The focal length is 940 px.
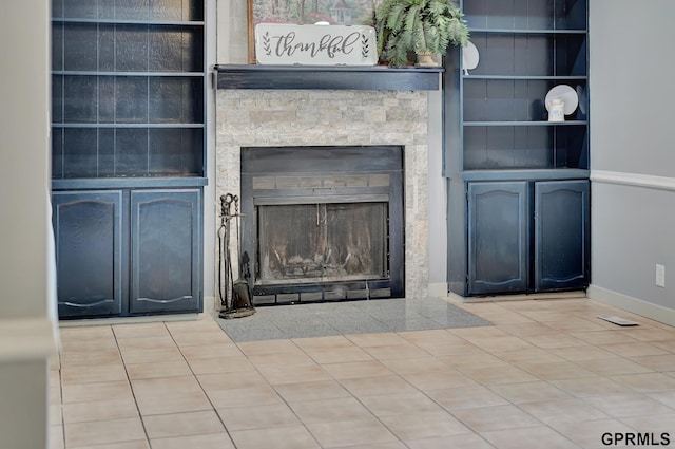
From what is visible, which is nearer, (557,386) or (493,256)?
(557,386)

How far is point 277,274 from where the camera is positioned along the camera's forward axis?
6535mm

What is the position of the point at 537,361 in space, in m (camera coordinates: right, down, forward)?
(1.06, 0.73, 4.97)

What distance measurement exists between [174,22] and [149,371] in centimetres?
233

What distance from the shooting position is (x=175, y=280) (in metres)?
6.01

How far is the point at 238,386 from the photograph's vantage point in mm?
4539

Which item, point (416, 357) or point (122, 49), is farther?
point (122, 49)

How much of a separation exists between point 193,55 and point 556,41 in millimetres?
2701

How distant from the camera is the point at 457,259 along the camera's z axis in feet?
22.1

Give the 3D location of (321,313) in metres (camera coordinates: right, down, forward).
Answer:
(-0.11, 0.59, 6.27)

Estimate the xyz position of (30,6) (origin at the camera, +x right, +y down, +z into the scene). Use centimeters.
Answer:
(-43, -30, 130)

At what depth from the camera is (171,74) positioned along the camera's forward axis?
19.6 ft

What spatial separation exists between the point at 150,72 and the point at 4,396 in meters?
4.90

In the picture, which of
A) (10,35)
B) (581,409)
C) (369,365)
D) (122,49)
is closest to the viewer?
(10,35)

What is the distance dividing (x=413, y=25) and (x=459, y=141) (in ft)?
2.85

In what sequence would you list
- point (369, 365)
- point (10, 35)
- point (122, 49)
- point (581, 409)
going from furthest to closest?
point (122, 49)
point (369, 365)
point (581, 409)
point (10, 35)

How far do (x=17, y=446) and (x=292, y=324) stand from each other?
15.0ft

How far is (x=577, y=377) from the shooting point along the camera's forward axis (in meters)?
4.65

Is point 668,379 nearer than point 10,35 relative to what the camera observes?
No

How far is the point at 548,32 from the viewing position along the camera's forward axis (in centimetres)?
670

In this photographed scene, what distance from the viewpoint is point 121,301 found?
591 centimetres

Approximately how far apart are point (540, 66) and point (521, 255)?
1.44 m

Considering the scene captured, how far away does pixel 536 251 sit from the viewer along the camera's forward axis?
22.0 ft
